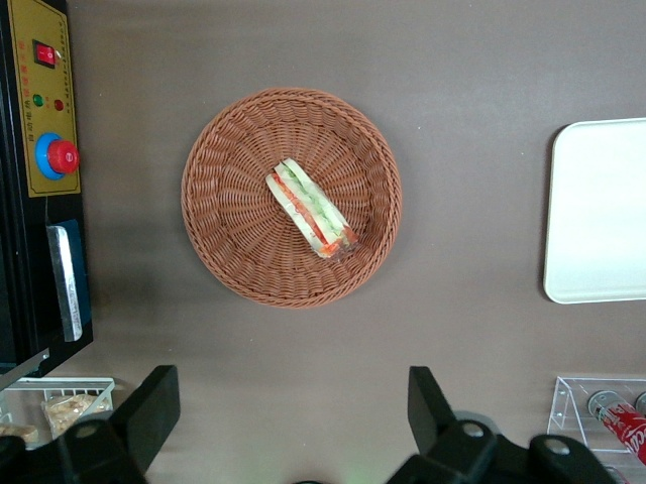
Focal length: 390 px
distance from camera to the point at (181, 258)?
=> 59.8 centimeters
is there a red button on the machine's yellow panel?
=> Yes, there's a round red button on the panel.
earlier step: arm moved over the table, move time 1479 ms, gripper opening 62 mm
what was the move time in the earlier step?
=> 1479 ms
Tell me how far into the scene the round reddish-brown basket at (227, 243) sits, measured from the camera.
=> 57.1 centimeters
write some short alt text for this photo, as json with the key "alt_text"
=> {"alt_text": "A wrapped sandwich in a round woven basket on a grey table, with a black machine on the left and a white tray on the right"}
From the camera's point of view, is the point at (70, 442) or the cream tray at (596, 212) farther away?
=> the cream tray at (596, 212)
How far does the sandwich at (311, 209) lie from the point of view of this shot?
=> 47.8 centimeters
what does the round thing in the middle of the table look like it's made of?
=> It looks like woven wicker.
